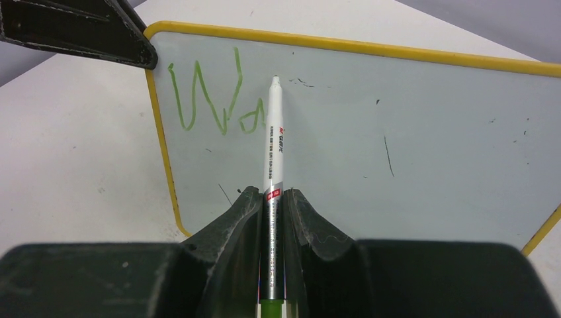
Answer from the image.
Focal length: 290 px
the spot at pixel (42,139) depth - 16 in
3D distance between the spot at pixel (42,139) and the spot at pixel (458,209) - 20 in
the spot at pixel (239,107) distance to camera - 8 in
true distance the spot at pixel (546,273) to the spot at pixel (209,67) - 15 in
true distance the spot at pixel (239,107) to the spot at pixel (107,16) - 4 in
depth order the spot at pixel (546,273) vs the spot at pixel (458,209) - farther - the spot at pixel (546,273)
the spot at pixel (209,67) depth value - 8 in
